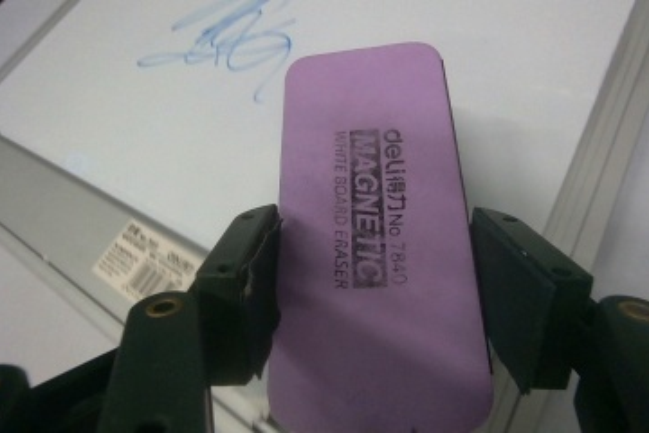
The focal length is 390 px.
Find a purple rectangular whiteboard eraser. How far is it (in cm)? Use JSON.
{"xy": [379, 361], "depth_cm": 8.1}
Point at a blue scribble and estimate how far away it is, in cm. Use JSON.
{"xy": [235, 44], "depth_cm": 24.9}
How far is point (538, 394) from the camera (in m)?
0.12
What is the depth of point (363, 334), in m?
0.08
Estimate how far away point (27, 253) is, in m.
0.22
